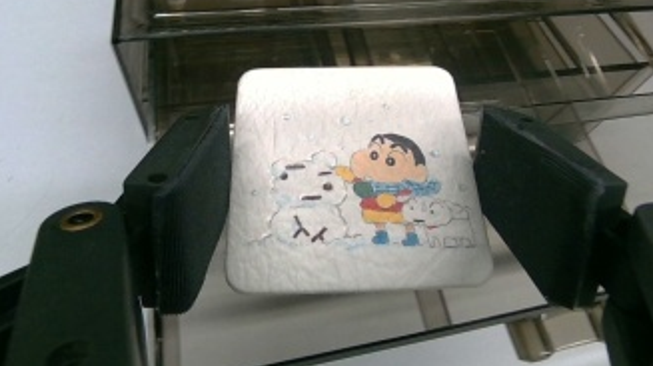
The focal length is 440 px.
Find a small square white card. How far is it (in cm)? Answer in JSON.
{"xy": [356, 219], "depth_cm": 8.8}
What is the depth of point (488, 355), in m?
0.188
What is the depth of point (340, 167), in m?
0.093
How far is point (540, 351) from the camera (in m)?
0.119
